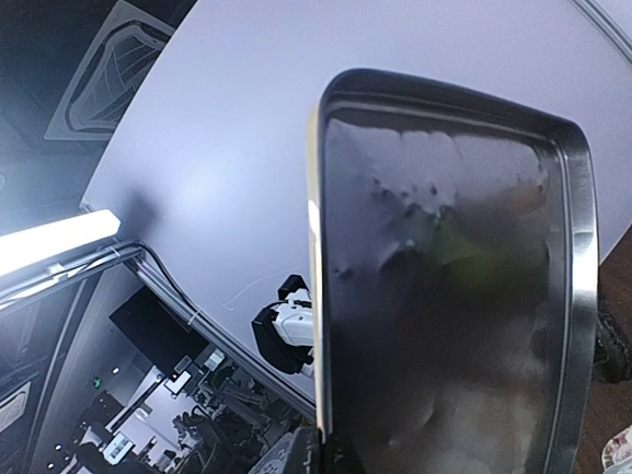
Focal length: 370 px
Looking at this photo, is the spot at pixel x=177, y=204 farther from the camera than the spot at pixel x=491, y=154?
yes
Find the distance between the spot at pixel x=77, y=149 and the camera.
2.024 meters from the camera.
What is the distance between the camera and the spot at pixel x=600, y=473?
Depth: 0.287 meters.
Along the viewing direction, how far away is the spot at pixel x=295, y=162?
Looks like 0.671 meters.
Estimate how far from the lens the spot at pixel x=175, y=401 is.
3.722 meters, roughly.
